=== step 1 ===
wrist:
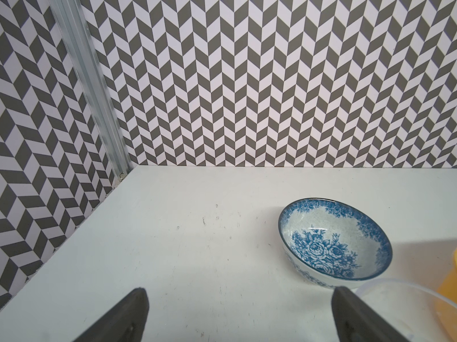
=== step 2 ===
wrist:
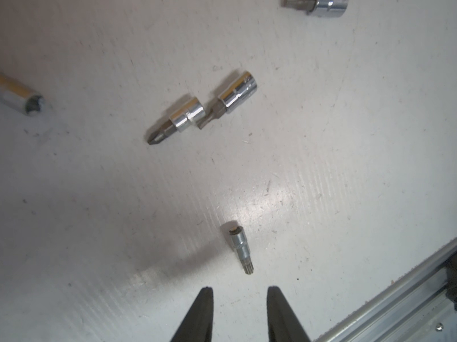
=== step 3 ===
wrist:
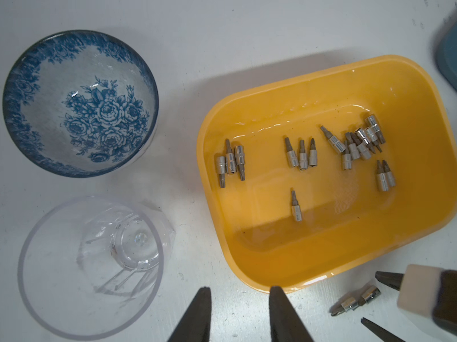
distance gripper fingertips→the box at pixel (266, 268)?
It measures 0.109 metres.

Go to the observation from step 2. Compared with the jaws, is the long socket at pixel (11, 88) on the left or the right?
Left, I think.

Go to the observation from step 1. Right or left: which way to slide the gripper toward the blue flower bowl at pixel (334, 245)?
Looks like right.

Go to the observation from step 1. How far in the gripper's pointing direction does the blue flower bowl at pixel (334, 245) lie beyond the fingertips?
Roughly 0.116 metres ahead of the tips.

